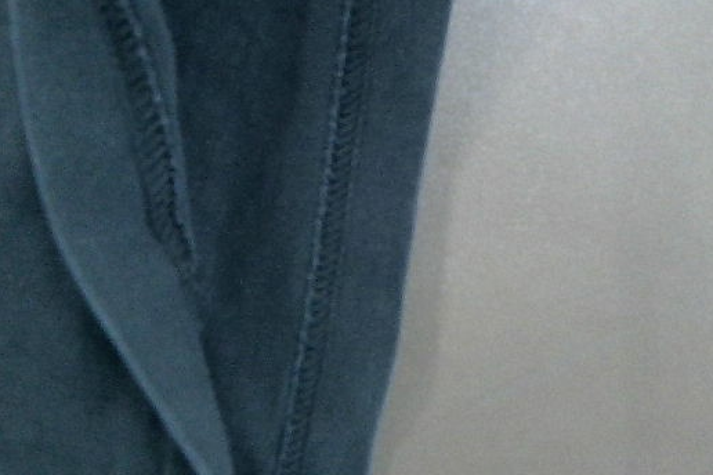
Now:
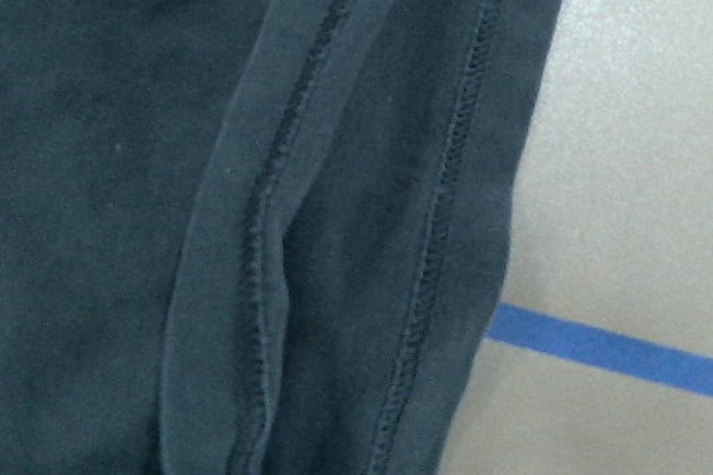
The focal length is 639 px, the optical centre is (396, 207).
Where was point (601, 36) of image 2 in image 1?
out of view
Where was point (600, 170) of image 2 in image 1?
out of view
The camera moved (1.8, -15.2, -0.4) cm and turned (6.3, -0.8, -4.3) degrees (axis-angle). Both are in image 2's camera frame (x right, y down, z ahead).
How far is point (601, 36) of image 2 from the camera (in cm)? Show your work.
In image 1: out of view, so can't triangulate
Estimated depth: about 17.6 cm
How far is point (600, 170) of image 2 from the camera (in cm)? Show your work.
In image 1: out of view, so can't triangulate
Estimated depth: about 17.1 cm
